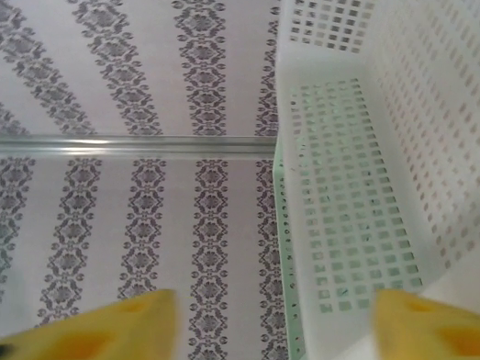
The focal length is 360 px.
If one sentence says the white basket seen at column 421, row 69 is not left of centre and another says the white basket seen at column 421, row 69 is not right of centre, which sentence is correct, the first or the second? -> the first
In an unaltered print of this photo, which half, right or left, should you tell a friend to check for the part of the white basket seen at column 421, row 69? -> right
